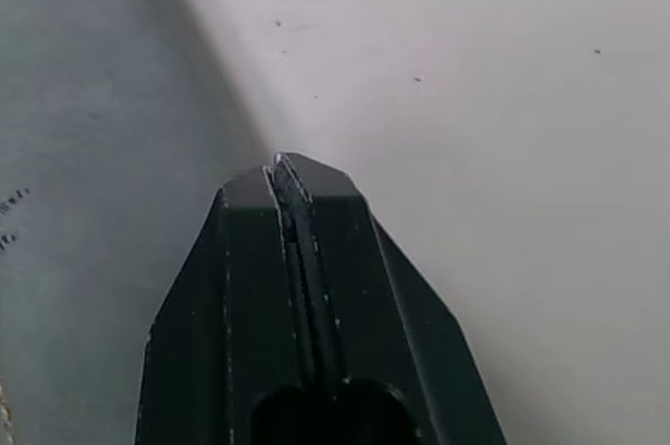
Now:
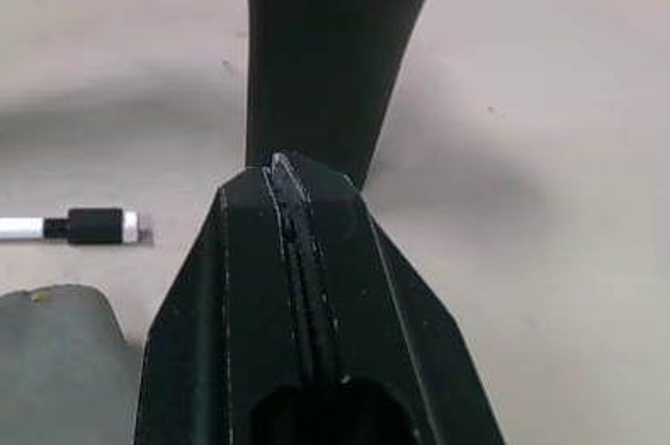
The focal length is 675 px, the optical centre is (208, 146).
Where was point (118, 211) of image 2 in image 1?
out of view
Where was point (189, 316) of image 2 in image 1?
on the gripper
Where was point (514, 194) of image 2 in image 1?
out of view
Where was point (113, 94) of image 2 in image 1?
out of view
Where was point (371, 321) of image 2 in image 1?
on the gripper
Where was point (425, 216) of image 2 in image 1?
out of view
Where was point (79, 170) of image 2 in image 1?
out of view
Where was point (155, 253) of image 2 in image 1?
out of view
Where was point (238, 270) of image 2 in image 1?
on the gripper
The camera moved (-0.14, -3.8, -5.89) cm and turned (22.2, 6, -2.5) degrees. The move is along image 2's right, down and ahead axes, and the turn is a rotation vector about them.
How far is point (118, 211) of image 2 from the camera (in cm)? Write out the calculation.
Match in image 1: out of view, so can't triangulate
Depth by eye ≈ 26.3 cm
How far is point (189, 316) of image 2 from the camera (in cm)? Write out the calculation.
Match in image 1: it moves with the camera, so can't triangulate
Depth by eye ≈ 6.7 cm
